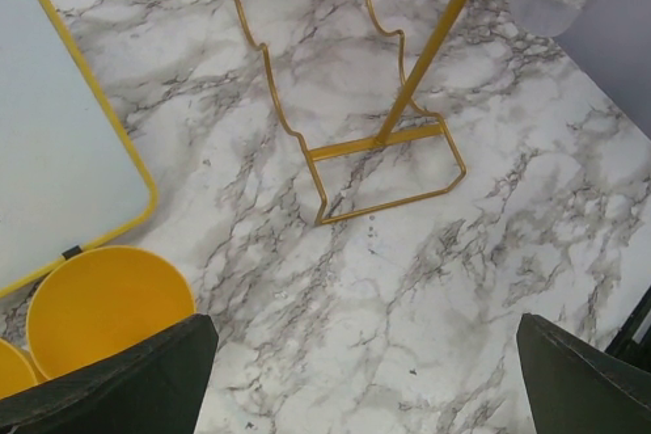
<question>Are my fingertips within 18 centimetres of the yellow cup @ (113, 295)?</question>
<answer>no</answer>
